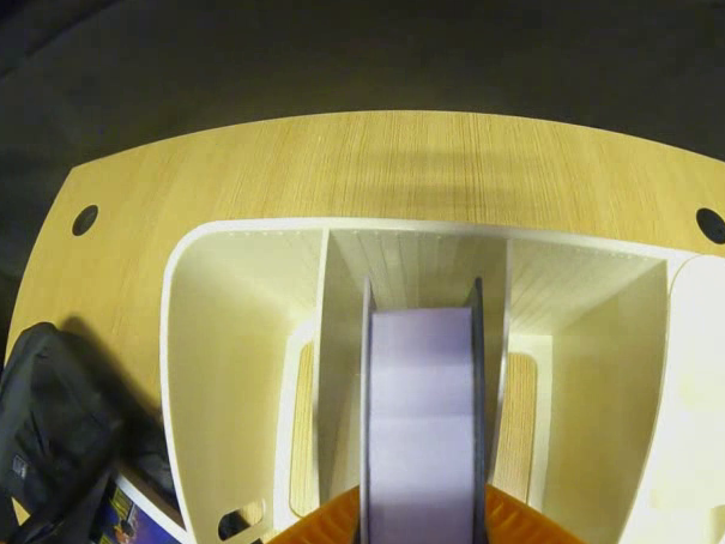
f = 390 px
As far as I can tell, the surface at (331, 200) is 0.404 m from the camera.
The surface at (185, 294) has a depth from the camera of 0.202 m.
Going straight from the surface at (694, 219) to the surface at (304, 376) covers 0.478 m.
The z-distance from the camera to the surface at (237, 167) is 0.457 m.
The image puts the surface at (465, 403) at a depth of 0.107 m.
